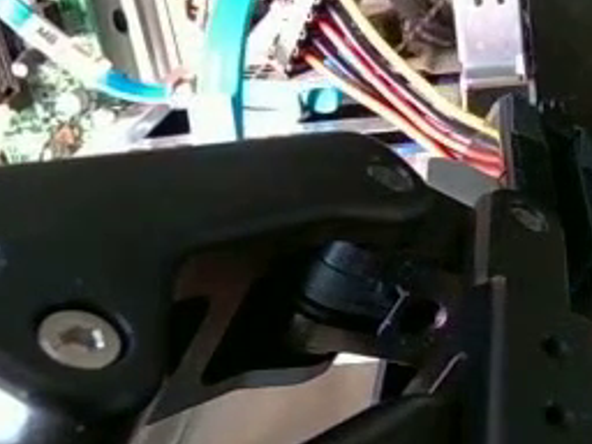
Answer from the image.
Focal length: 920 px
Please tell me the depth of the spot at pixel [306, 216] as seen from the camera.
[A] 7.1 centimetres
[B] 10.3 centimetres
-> [B]
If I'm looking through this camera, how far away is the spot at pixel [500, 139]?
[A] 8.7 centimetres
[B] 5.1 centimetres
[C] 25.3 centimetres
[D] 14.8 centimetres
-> [D]
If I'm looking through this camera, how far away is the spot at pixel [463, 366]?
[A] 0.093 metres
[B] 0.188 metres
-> [A]
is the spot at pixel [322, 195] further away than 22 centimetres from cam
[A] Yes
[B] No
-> [B]
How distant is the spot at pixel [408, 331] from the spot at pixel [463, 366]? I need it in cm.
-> 2.3 centimetres
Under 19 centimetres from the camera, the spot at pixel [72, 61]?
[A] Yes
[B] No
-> [B]
